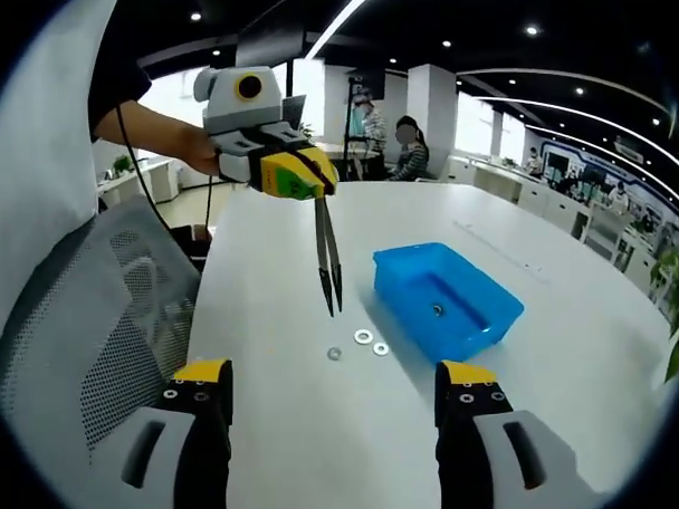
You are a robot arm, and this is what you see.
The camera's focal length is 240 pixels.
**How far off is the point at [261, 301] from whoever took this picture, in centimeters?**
Maybe 28.1 cm.

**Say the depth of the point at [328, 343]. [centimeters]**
It's roughly 23.2 cm from the lens.

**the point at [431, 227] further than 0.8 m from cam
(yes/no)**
No.

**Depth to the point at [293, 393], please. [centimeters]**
17.7 cm or so.

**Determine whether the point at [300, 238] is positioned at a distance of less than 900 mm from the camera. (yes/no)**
Yes.

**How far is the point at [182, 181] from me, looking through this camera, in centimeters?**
381.4 cm, roughly.

